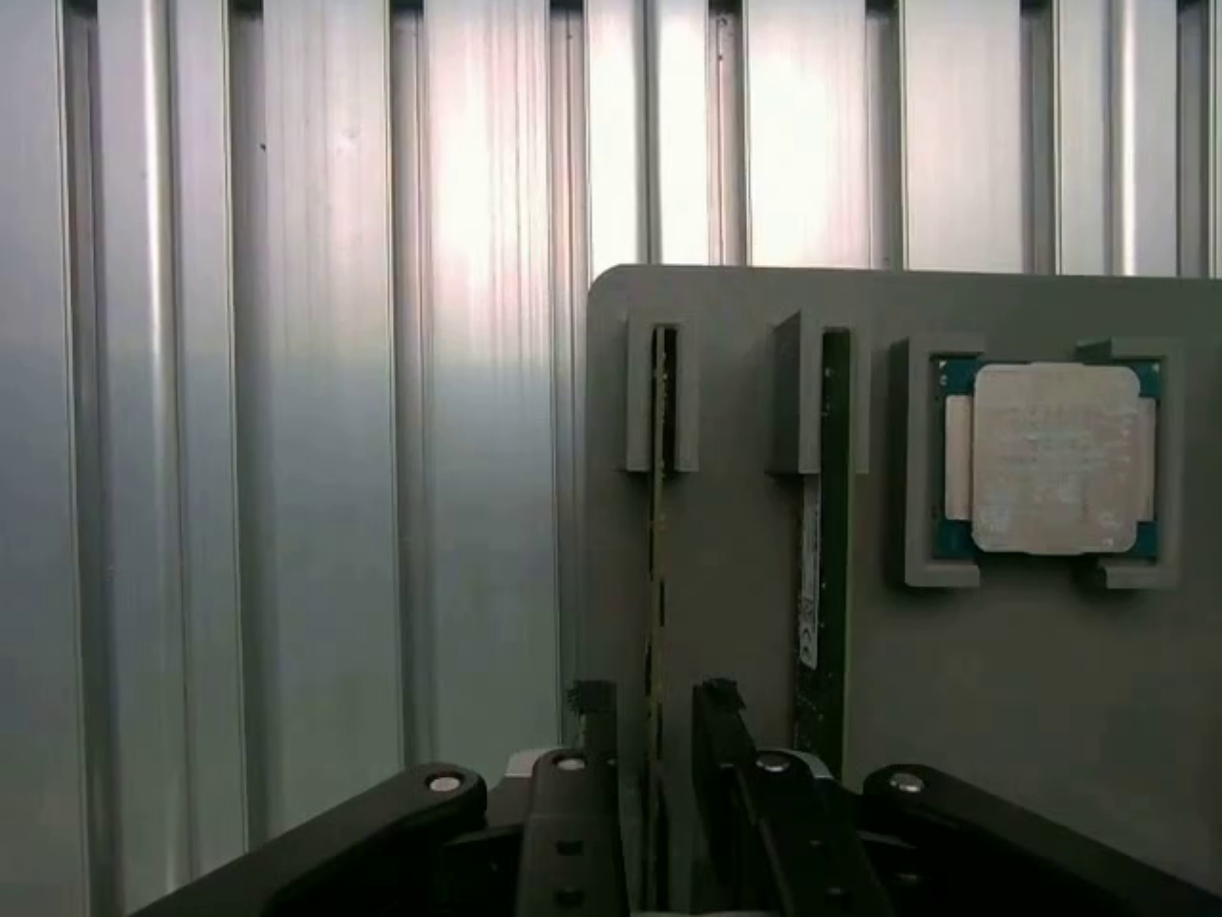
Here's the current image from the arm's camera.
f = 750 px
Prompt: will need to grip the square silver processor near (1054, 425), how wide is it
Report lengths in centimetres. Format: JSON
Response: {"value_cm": 3.9}

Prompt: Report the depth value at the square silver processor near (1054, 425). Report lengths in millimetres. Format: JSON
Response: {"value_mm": 168}

